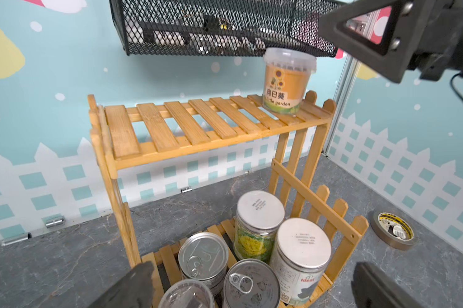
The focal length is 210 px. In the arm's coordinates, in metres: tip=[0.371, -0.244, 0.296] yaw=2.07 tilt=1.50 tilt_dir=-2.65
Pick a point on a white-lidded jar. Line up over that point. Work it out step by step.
White-lidded jar: pixel (302, 250)
Spot straight below the gripper: below the picture
Offset right in the picture ≈ 0.094 m
Offset up in the picture ≈ 0.140 m
Picture right, in the arm's axes = (cos(yaw), sin(yaw)) = (cos(2.07), sin(2.07)) = (-0.479, 0.878)
Picture up, in the arm's axes = (-sin(yaw), cos(yaw)) = (-0.878, -0.479)
Move = offset right * picture right + offset up * picture up = 0.094 * (-0.479, 0.878) + 0.140 * (-0.878, -0.479) = (-0.168, 0.015) m
New position = tip + move = (0.371, -0.244) + (-0.168, 0.015) = (0.203, -0.229) m
Distance to move = sqrt((-0.168)^2 + 0.015^2) = 0.169 m
Already lined up (within 0.02 m)? 0.169 >= 0.02, so no
